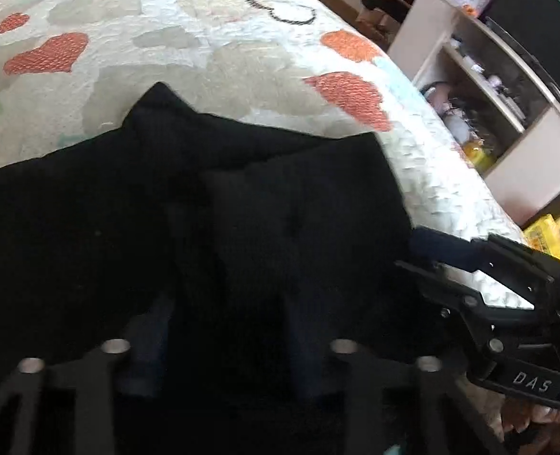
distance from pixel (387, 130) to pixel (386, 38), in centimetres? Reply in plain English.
Best guess: 201.5 cm.

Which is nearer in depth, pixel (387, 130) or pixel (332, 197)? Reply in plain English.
Closer: pixel (332, 197)

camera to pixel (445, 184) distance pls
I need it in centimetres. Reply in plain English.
I'd estimate 25.3 cm.

